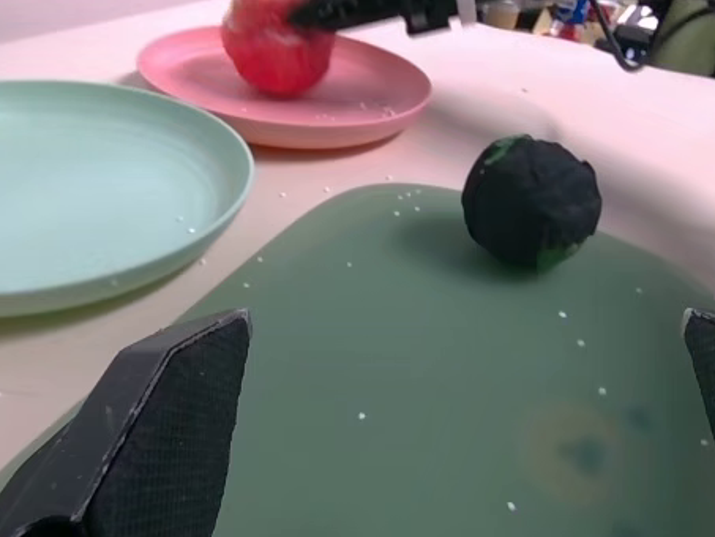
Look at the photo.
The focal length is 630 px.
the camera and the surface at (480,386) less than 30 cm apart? yep
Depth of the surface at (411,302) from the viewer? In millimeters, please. 257 mm
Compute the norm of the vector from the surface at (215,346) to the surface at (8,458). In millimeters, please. 136 mm
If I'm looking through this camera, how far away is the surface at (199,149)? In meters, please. 0.333 m
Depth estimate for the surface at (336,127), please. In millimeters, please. 357 mm
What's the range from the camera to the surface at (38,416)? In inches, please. 8.0 in
